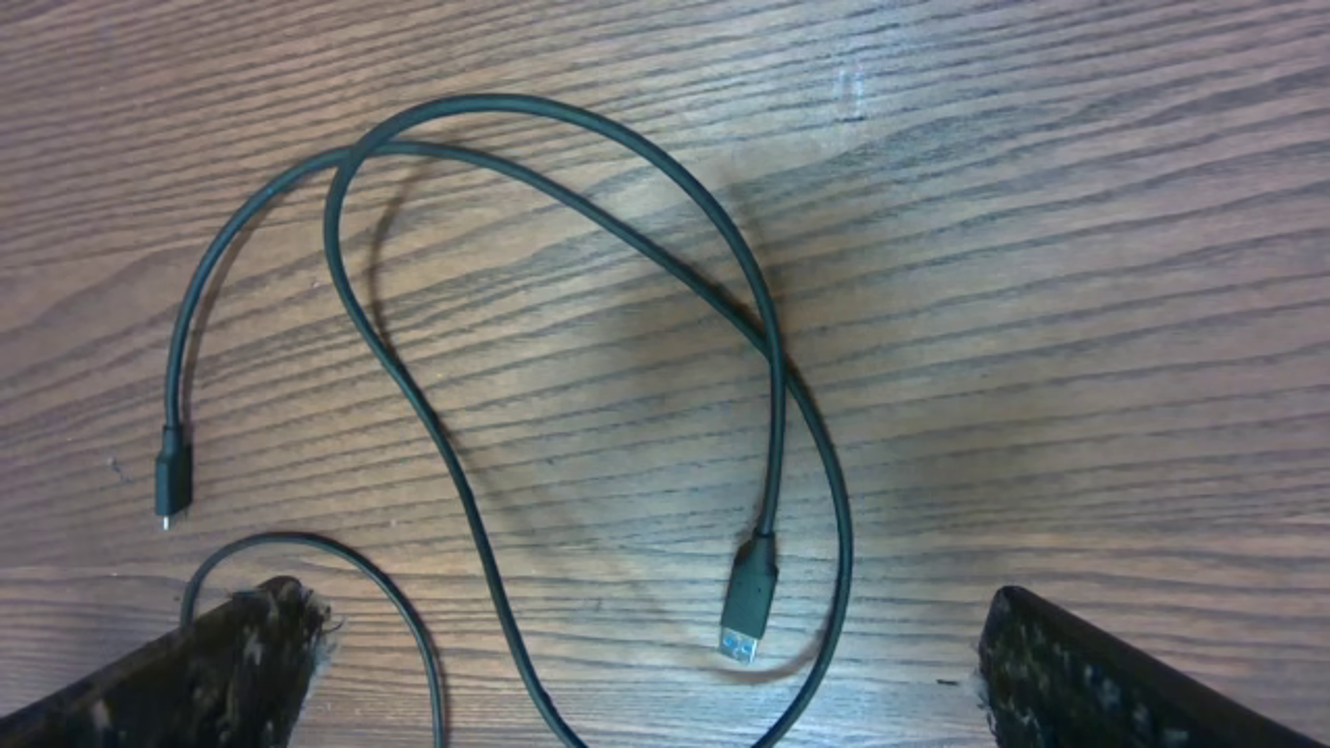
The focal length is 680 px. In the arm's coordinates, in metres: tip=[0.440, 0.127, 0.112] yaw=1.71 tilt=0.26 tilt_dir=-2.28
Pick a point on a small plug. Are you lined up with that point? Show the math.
Small plug: at (755, 572)
Spot straight below the gripper: (727, 398)
Gap right in the image ≈ 0.010 m
Gap up in the image ≈ -0.055 m
Image right, in the arm's axes = (cos(yaw), sin(yaw)) = (cos(1.71), sin(1.71)) = (-0.139, 0.990)
Image up, in the arm's axes = (-sin(yaw), cos(yaw)) = (-0.990, -0.139)
Move = gap right × image right + gap up × image up = 0.010 × (-0.139, 0.990) + (-0.055) × (-0.990, -0.139) = (0.053, 0.018) m
New position = tip + move = (0.440, 0.127) + (0.053, 0.018) = (0.493, 0.145) m
Length of the move = √(0.053² + 0.018²) = 0.056 m
Lined up (within 0.02 m)? 0.056 ≥ 0.02, so no
